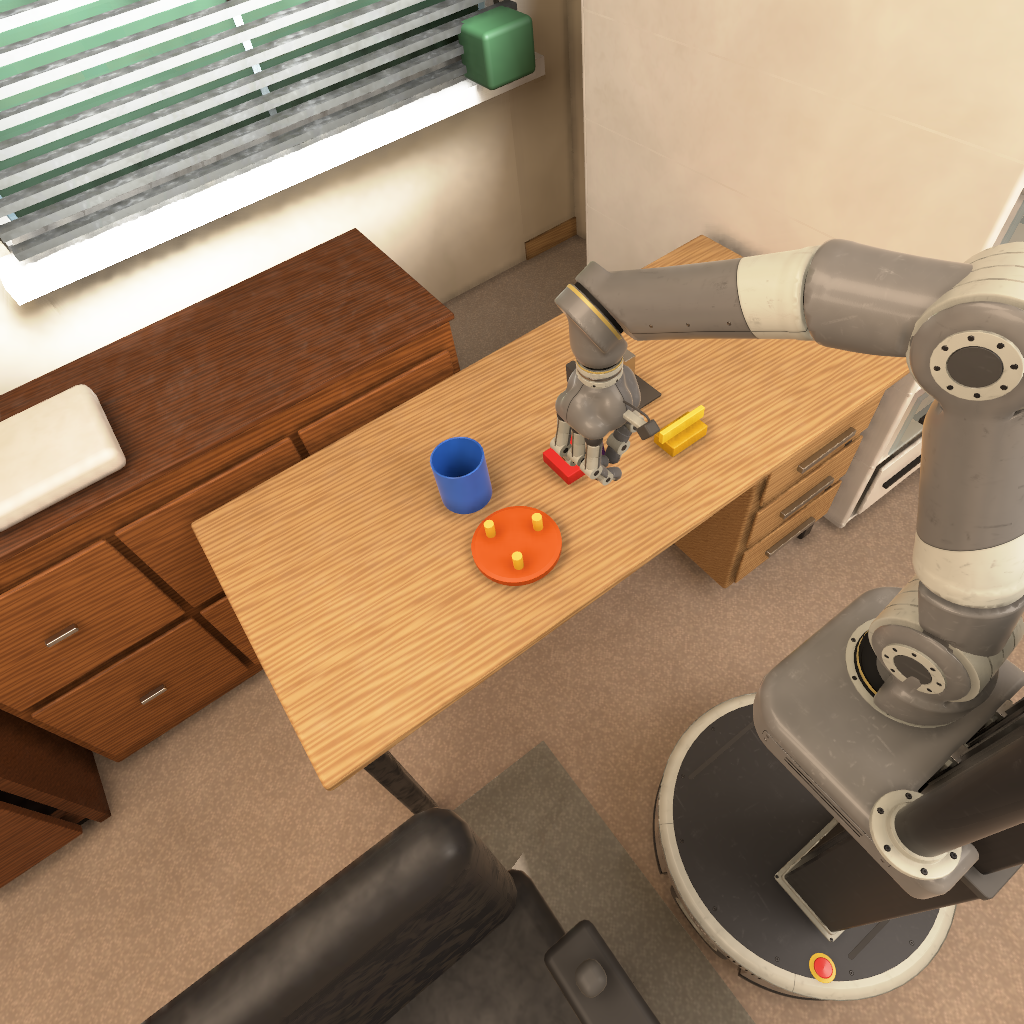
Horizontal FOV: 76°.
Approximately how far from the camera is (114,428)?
4.826ft

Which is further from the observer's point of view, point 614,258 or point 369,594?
point 614,258

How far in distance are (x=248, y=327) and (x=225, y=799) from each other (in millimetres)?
1277

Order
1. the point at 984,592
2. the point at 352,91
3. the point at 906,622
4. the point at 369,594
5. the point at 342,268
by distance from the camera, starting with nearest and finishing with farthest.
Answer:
the point at 984,592
the point at 906,622
the point at 369,594
the point at 342,268
the point at 352,91

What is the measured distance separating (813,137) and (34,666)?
83.28 inches

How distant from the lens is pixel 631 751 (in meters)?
1.781

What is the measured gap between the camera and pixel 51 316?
6.960 feet

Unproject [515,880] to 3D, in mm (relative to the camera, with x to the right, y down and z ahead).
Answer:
(6, 640, 1145)

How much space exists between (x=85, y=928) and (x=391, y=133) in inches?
97.73

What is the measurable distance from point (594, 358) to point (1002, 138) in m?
0.995

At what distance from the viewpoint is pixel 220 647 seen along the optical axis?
71.82 inches

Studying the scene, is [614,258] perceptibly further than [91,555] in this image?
Yes

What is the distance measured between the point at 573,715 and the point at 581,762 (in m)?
0.129

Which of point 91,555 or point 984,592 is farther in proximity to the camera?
point 91,555

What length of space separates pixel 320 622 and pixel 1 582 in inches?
26.54

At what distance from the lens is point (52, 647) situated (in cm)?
148.9

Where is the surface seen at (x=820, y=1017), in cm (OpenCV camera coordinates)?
(66.4, 108.7, 141.9)

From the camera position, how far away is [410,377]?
160.7 centimetres

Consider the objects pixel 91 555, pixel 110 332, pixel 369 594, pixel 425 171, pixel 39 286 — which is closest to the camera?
pixel 369 594

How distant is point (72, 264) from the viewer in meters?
1.907

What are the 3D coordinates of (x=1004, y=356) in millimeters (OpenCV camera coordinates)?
(345, -109, 462)

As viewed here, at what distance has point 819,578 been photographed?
79.32 inches

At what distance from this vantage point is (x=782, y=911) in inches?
51.91
